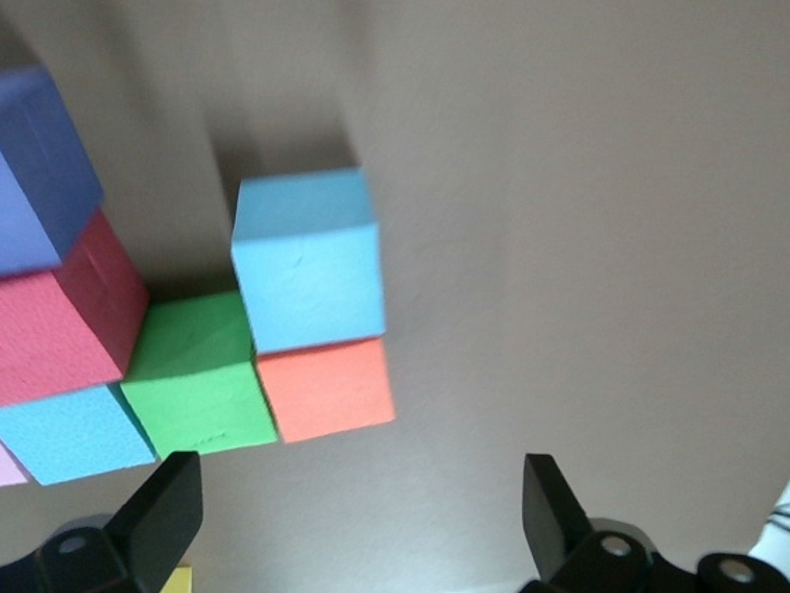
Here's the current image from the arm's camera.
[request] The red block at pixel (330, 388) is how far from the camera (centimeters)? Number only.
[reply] 27.5
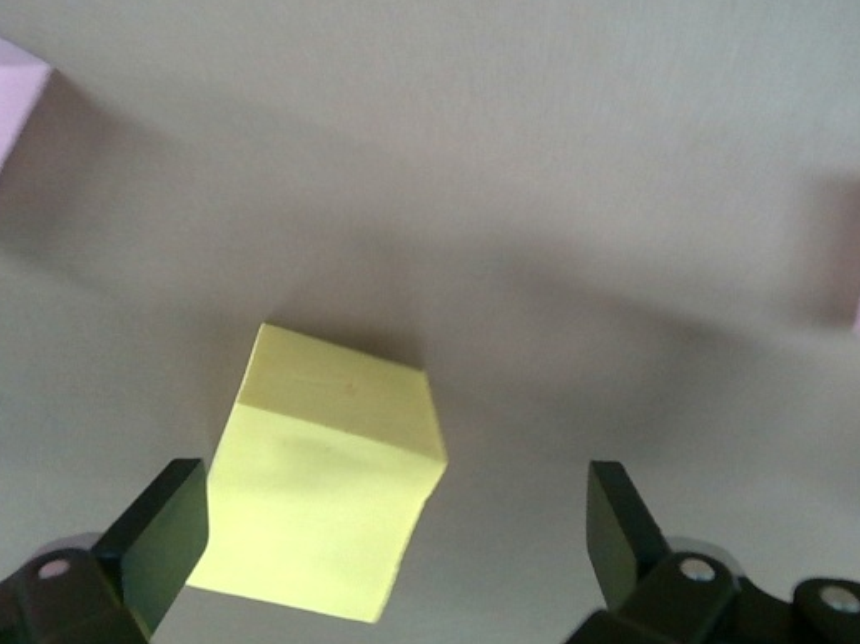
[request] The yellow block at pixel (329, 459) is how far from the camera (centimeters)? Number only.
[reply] 17.5
